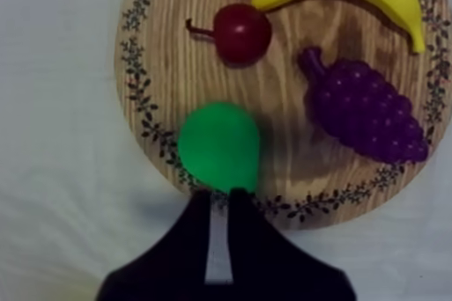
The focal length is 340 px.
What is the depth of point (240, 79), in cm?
30.6
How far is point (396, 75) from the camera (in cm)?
27.8
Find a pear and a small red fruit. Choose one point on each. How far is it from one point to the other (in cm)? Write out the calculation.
Pear: pixel (219, 146), depth ≈ 26.4 cm
Small red fruit: pixel (241, 34), depth ≈ 25.3 cm
Difference in the image plane ≈ 8.8 cm
Depth difference = 26.4 − 25.3 = 1.1 cm
Distance = √(difference in the image plane² + depth difference²) = √(8.8² + 1.1²) = 8.9 cm
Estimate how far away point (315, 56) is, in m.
0.26
